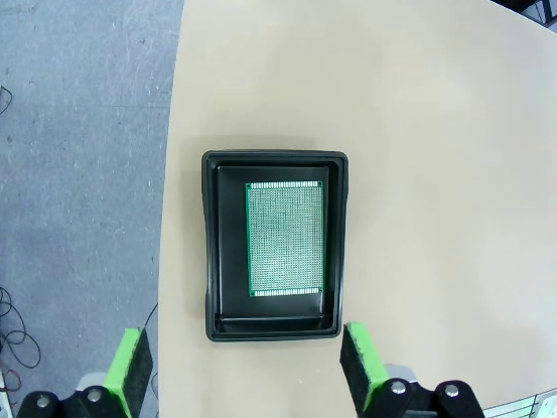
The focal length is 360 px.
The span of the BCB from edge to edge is 7.9 cm.
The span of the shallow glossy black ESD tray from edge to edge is 13.3 cm.
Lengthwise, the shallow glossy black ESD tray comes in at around 18.8 cm.
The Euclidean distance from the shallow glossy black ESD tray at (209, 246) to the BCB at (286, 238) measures 8.3 cm.
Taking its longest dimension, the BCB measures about 11.9 cm.
